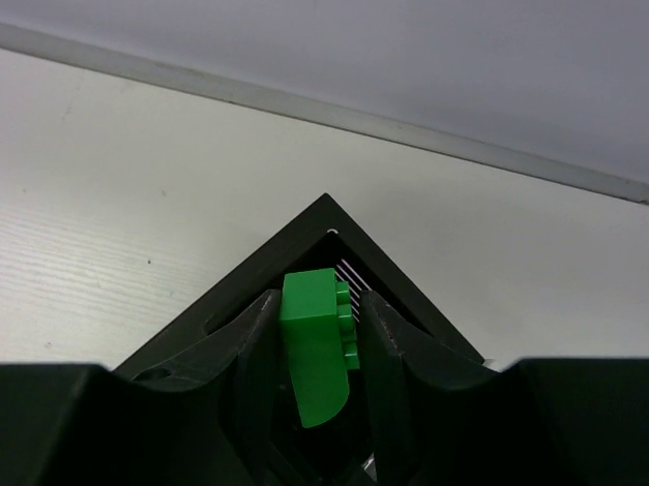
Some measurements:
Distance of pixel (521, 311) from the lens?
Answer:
33.3 cm
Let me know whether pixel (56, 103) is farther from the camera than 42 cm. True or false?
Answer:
false
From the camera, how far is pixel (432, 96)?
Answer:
34.6 cm
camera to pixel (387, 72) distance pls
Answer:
32.8 cm
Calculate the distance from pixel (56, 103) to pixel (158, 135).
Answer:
8.4 cm
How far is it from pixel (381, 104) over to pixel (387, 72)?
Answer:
4.0 cm
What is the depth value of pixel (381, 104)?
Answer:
36.6 cm
